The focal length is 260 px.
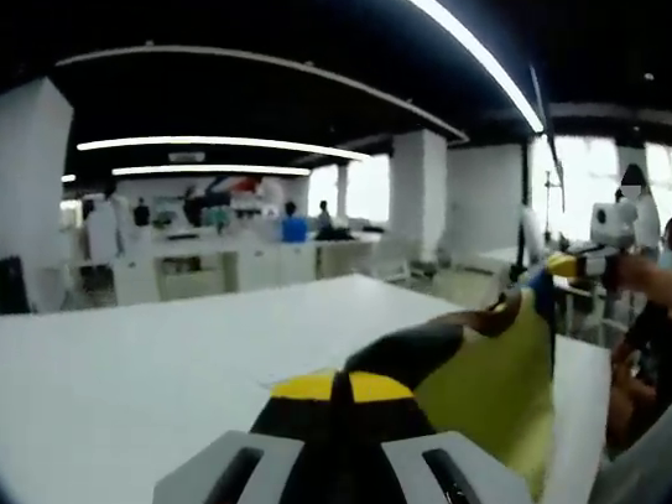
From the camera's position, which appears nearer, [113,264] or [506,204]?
[113,264]

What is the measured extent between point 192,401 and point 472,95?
13.715 ft

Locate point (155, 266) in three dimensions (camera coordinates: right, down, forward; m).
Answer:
(-1.453, 0.108, 1.750)

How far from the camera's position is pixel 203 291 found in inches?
128.05

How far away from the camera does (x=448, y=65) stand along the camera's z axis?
229.9 centimetres

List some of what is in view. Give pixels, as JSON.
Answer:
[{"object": "garment", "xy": [496, 384]}, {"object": "white bench", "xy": [119, 367]}]

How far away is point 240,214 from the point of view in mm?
5617

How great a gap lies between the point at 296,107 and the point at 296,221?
7.000ft

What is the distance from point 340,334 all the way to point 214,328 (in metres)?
0.360

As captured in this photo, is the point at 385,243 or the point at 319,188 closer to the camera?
the point at 385,243

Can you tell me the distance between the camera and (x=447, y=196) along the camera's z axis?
187.49 inches

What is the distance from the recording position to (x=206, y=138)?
3.918 m

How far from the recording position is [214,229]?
489.0cm

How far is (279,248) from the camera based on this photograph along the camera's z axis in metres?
2.399

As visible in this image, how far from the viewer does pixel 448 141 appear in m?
4.496

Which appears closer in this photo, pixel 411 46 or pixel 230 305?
pixel 230 305

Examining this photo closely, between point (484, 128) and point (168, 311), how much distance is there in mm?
5071

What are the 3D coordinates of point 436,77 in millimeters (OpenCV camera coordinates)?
(1257, -2227, 2623)
